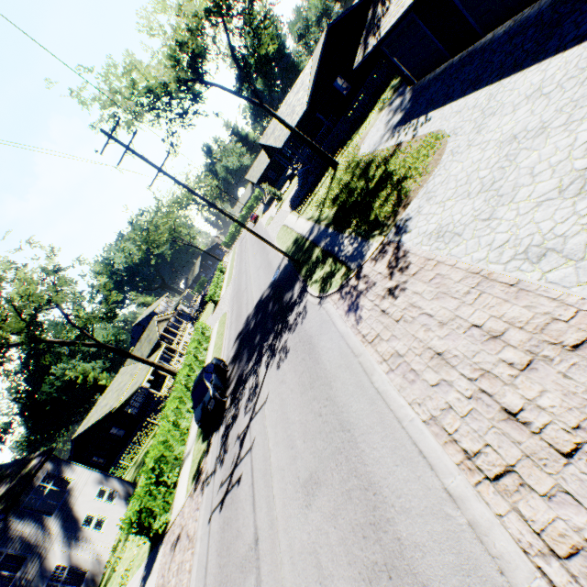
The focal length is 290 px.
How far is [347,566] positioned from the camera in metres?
5.34

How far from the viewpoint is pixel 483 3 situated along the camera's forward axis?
38.4 ft

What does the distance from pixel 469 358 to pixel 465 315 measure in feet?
3.22

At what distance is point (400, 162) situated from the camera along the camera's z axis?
13.4 metres

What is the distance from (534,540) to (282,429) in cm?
710

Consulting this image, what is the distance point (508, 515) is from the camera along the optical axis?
3.84m

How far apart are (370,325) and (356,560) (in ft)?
17.2

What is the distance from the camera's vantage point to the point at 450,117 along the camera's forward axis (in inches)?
452

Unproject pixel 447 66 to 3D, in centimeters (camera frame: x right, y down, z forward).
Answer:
(781, -1154, 1492)

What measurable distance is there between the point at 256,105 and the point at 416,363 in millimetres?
23355

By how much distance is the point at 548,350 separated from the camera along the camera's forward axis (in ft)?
14.6

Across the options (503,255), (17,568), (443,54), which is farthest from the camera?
(17,568)

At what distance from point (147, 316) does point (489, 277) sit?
70482 millimetres

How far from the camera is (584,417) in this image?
12.2 feet

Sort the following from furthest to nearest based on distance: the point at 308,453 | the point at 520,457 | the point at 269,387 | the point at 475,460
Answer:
the point at 269,387, the point at 308,453, the point at 475,460, the point at 520,457

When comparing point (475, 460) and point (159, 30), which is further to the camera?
point (159, 30)

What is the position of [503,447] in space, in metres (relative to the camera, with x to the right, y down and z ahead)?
(3.06, 2.24, 4.28)

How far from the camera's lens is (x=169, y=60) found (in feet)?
69.2

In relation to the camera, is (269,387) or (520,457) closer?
(520,457)

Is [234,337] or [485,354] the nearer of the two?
[485,354]

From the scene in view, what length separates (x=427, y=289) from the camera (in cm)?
738

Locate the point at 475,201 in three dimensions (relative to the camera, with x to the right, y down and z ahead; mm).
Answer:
(4773, -2417, 7695)

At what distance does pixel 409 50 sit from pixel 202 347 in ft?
89.1
